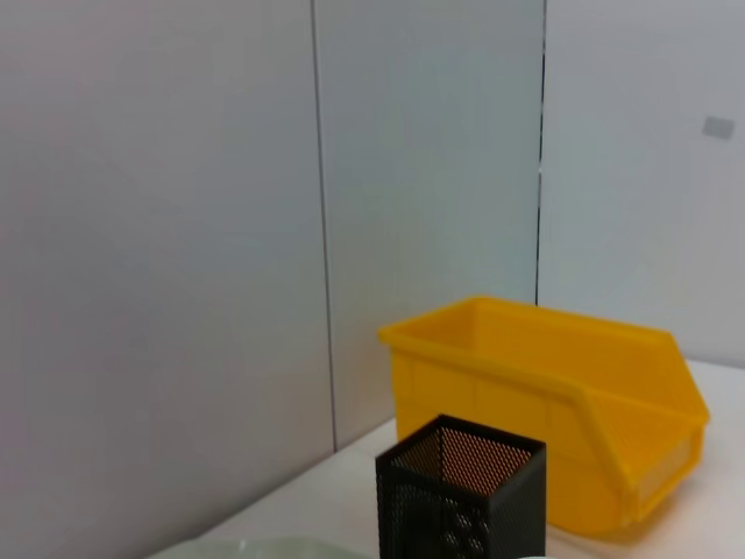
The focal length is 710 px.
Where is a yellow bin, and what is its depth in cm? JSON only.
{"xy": [559, 407], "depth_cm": 47.7}
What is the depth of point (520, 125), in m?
0.84
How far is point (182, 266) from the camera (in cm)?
48.7
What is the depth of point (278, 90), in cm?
53.5
